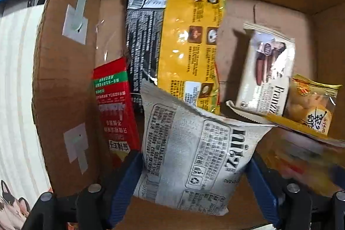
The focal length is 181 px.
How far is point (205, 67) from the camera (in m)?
0.167
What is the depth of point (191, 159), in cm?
9.8
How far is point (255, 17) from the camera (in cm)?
20.7
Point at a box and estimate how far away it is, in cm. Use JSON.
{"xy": [336, 57], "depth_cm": 19.2}
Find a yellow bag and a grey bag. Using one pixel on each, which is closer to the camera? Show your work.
Yellow bag: at (191, 45), depth ≈ 16.0 cm
Grey bag: at (194, 157), depth ≈ 9.8 cm
Depths: 9.8 < 16.0
Closer to the camera: grey bag
